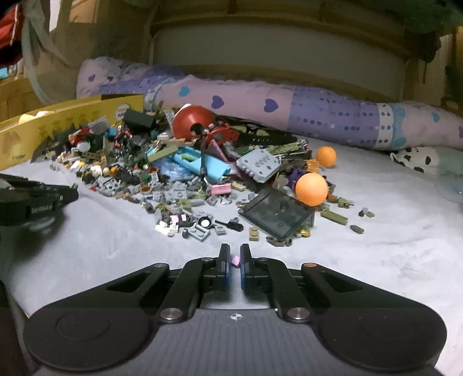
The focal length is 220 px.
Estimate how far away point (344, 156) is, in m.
0.475
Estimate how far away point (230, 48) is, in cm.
126.1
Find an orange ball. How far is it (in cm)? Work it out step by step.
Position in the image: (311, 186)
Endpoints: (297, 180), (326, 197)
Apparent span = sqrt((326 - 297)^2 + (197 - 180)^2) = 34 px
Real span ≈ 4.0 cm
Depth = focal length * real span / apparent span = 220 * 4.0 / 34 = 25.9 cm
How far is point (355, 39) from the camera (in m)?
0.985
